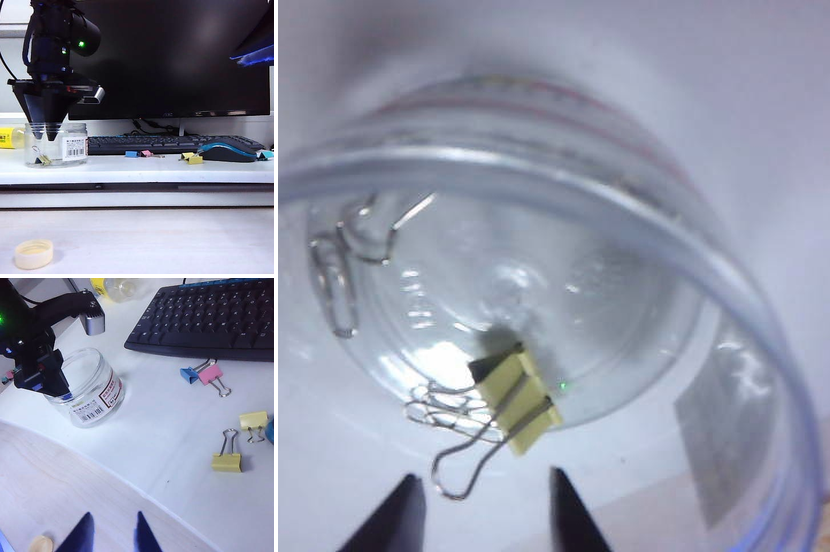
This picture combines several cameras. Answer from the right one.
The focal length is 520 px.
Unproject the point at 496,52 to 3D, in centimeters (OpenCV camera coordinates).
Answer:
(-1.1, -4.4, 10.3)

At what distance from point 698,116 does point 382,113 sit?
0.07 m

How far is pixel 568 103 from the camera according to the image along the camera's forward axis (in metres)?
0.11

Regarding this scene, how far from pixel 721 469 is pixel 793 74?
4.23 inches

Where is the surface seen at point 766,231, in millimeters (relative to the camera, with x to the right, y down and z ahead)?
(48, -10, 119)

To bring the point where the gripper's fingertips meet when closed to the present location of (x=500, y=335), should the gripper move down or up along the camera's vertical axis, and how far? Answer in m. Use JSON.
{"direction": "up", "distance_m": 0.023}

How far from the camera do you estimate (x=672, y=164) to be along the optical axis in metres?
0.11

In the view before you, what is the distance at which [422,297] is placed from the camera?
130 millimetres

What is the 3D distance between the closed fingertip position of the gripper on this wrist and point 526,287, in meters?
0.05

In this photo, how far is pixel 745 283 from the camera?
0.12m

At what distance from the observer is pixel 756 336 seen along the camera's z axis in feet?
0.43

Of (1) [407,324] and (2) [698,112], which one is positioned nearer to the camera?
(2) [698,112]

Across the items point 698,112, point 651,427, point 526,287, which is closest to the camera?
point 698,112

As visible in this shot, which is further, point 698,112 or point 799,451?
point 799,451

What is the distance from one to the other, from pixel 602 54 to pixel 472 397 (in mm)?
94

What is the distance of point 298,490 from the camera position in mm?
168

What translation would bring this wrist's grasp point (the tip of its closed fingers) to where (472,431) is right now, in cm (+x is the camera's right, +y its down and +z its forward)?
(-1.2, 0.7, 5.7)

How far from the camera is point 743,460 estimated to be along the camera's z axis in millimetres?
151

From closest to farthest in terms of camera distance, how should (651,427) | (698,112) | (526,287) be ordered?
(698,112) < (526,287) < (651,427)

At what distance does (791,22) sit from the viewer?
3.89 inches

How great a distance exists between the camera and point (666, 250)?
0.12 m

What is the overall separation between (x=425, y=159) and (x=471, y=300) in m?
0.04

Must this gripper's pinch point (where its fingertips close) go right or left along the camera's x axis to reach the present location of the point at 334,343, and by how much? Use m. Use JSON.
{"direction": "left", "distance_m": 0.047}

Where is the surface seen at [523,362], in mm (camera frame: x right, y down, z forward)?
(-8, 23, 135)

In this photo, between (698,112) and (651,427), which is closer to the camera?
(698,112)

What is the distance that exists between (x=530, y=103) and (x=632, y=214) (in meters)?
0.03
